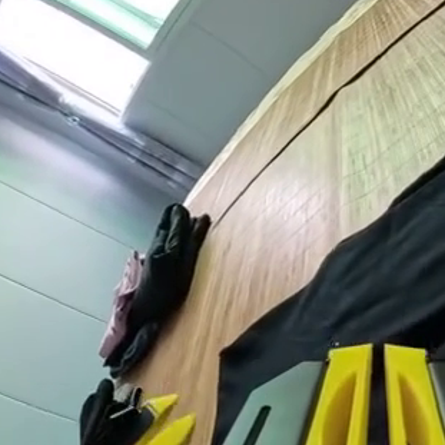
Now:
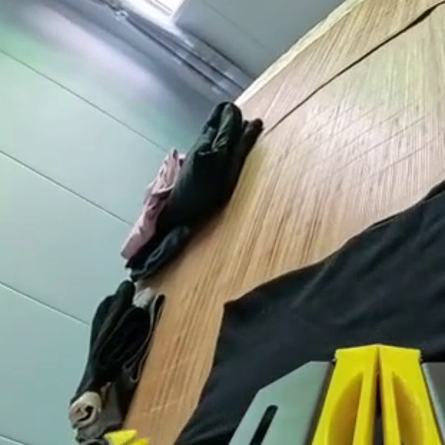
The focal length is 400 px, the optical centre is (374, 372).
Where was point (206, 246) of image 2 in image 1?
[171, 341]
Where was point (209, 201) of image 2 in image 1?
[169, 299]
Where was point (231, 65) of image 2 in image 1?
[181, 158]
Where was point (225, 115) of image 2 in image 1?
[173, 217]
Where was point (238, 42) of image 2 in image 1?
[184, 135]
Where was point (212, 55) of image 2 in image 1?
[162, 150]
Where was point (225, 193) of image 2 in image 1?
[181, 292]
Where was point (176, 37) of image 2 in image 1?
[127, 137]
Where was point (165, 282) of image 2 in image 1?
[140, 377]
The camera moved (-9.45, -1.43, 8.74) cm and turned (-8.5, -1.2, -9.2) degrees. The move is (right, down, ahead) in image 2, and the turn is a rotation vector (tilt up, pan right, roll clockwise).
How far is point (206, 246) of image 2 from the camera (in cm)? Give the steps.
Match in image 1: (171, 341)
Lens distortion: too large to triangulate
Depth: about 102.4 cm
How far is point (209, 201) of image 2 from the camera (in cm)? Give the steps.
Match in image 1: (169, 299)
Lens distortion: too large to triangulate
Depth: about 108.3 cm
